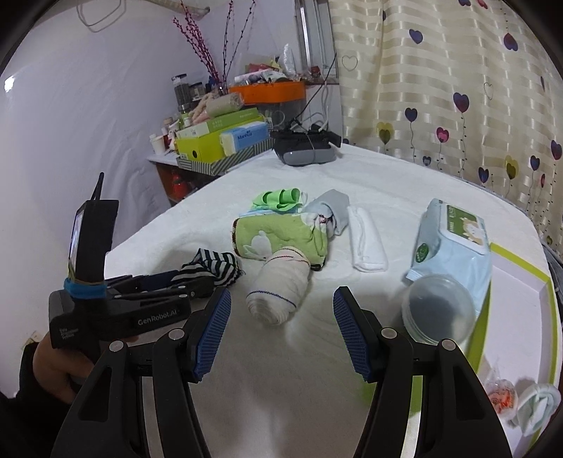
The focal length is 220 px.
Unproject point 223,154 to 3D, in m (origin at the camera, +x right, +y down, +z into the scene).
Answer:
(-0.169, -0.243, 0.602)

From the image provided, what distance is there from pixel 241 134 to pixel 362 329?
580 millimetres

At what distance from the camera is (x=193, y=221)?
0.361m

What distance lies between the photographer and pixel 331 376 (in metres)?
0.155

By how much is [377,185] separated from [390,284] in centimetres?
23.5

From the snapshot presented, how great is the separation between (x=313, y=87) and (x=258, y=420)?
966mm

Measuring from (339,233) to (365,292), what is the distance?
95 millimetres

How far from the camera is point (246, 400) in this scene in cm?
14.5

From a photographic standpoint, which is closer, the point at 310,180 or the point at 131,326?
the point at 131,326

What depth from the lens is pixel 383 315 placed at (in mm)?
192

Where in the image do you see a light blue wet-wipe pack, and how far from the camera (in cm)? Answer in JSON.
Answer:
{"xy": [454, 240], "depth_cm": 16.3}

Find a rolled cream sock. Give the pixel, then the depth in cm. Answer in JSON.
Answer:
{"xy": [278, 289], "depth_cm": 18.4}

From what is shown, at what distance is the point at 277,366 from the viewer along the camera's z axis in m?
0.169

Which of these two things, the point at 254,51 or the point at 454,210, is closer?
the point at 454,210

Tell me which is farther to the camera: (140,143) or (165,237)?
(140,143)

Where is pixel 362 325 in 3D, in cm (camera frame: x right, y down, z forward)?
(3.4, 3.7, 8.1)

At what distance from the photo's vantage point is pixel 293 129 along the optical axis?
469 millimetres

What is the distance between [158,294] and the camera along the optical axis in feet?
0.512

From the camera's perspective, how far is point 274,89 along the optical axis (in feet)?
2.094

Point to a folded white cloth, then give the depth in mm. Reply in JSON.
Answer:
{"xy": [366, 240], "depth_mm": 248}

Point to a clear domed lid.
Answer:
(438, 310)
